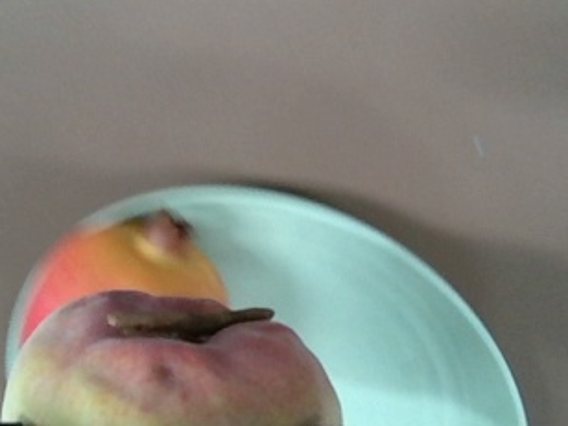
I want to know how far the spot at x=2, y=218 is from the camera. 12.5 inches.
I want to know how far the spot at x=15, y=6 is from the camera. 11.0 inches.
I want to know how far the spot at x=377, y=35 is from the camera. 10.1 inches.
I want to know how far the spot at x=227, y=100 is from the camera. 10.8 inches.
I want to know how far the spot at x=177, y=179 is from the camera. 11.5 inches.
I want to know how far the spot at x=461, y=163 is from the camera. 10.5 inches.
